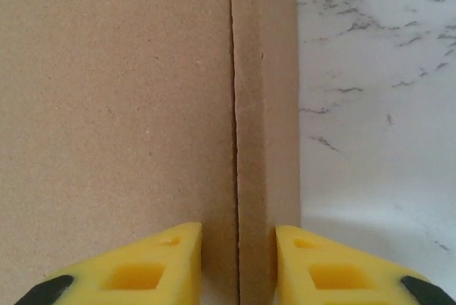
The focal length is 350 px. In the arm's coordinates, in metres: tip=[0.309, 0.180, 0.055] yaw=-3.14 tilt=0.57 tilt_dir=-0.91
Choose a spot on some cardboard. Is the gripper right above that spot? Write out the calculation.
Cardboard: pixel (118, 113)
Spot straight below the gripper: (241, 239)
Gap right in the picture ≈ -0.047 m
Gap up in the picture ≈ 0.034 m
Picture right, in the arm's axes = (cos(yaw), sin(yaw)) = (cos(-3.14), sin(-3.14)) = (-1.000, -0.002)
Picture up, in the arm's axes = (-sin(yaw), cos(yaw)) = (0.002, -1.000)
Move = gap right × picture right + gap up × picture up = -0.047 × (-1.000, -0.002) + 0.034 × (0.002, -1.000) = (0.047, -0.034) m
Goal = tip + move = (0.309, 0.180) + (0.047, -0.034) = (0.356, 0.146) m
Length of the move = √(0.047² + (-0.034)²) = 0.058 m
Lined up (within 0.02 m)? 0.058 ≥ 0.02, so no
